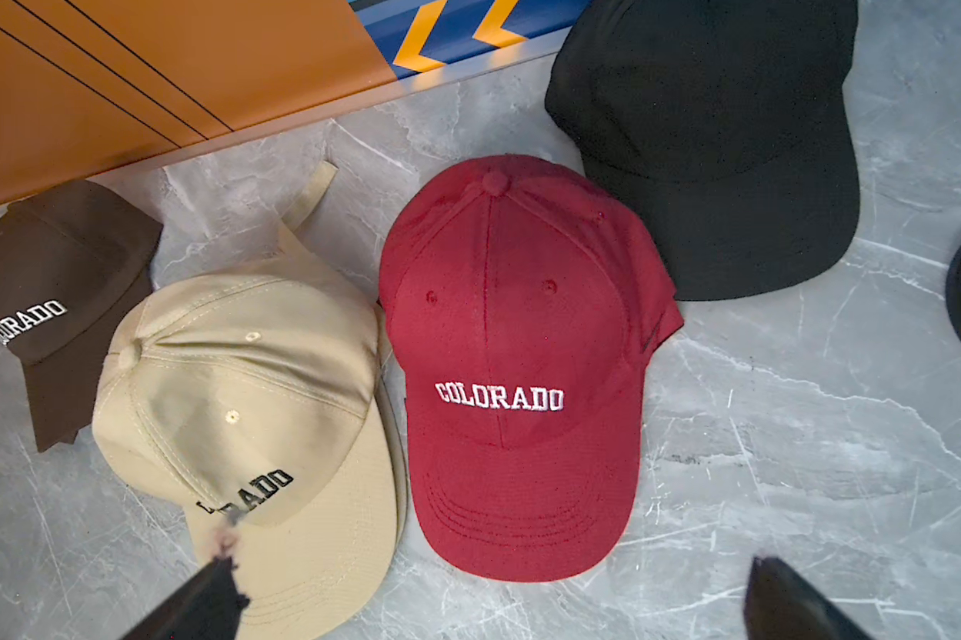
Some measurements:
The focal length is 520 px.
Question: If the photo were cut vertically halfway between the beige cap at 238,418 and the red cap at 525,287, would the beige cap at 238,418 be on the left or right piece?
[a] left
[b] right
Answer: [a]

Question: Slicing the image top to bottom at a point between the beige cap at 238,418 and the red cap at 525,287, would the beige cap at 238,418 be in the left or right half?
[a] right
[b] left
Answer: [b]

